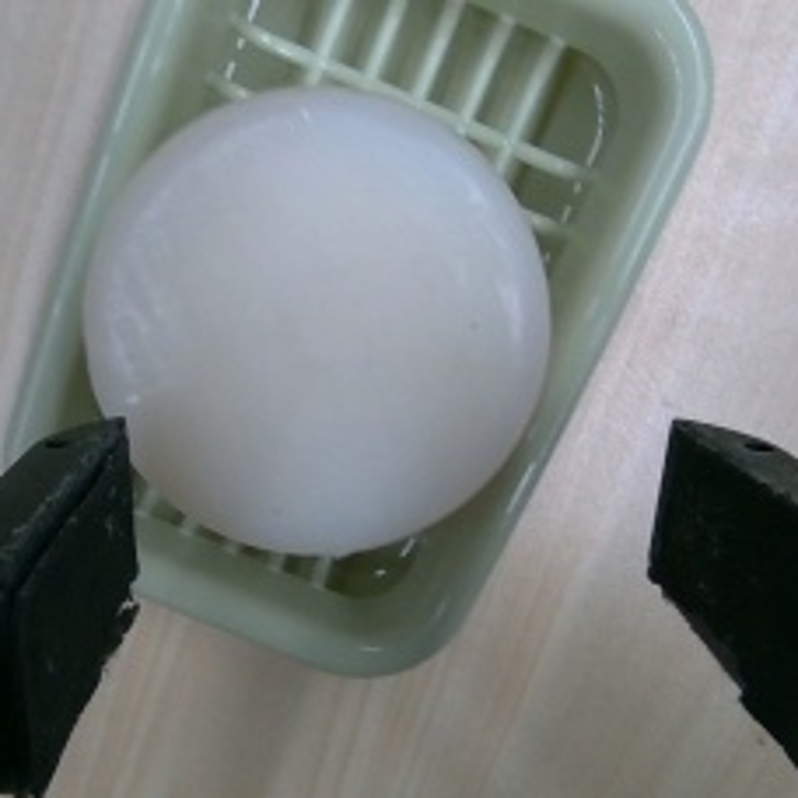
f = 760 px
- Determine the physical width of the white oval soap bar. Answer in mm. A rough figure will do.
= 63
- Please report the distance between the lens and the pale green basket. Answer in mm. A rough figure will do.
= 132
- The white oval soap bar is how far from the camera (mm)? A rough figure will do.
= 104
